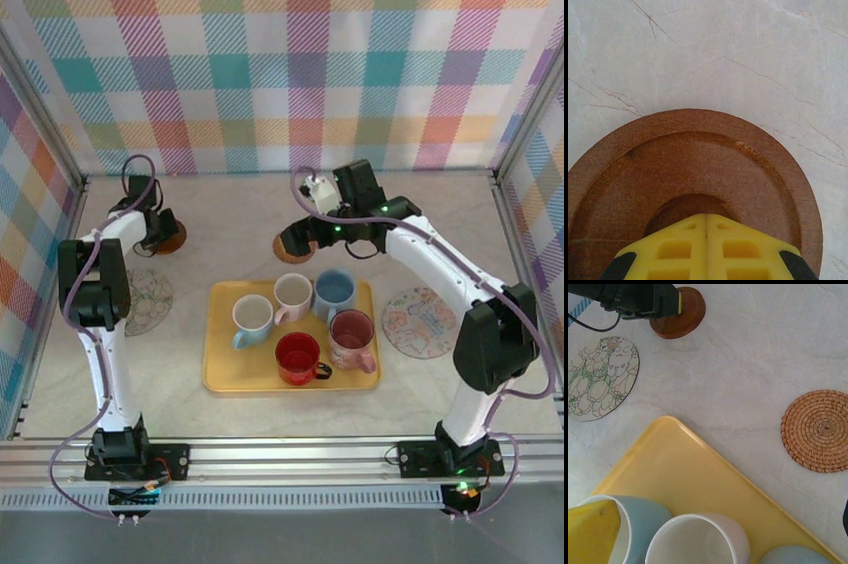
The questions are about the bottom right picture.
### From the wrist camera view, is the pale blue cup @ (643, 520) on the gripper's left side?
Yes

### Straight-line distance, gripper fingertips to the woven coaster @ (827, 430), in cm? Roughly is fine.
Approximately 23 centimetres

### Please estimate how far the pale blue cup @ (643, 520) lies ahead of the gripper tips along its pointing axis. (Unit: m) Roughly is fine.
Approximately 0.09 metres

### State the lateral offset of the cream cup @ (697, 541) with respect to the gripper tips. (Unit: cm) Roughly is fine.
Left 4 centimetres

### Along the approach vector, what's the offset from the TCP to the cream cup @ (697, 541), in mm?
Approximately 108 millimetres

